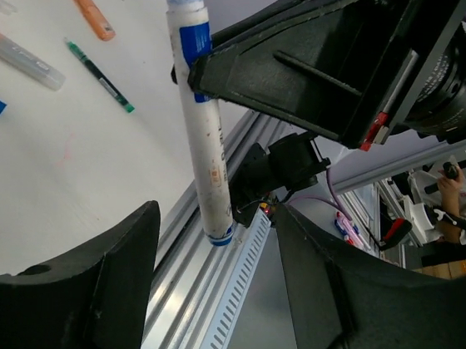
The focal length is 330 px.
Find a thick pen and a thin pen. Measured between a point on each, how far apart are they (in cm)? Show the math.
Thick pen: pixel (7, 45), depth: about 33.9 cm
Thin pen: pixel (99, 76), depth: about 42.9 cm
Difference in the image plane: about 6.4 cm
Depth difference = 42.9 - 33.9 = 9.0 cm
Distance = sqrt(difference in the image plane^2 + depth difference^2) = sqrt(6.4^2 + 9.0^2) = 11.0 cm
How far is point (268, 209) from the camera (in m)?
0.616
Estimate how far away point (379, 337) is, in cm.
5.7
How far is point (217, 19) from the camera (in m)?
0.775
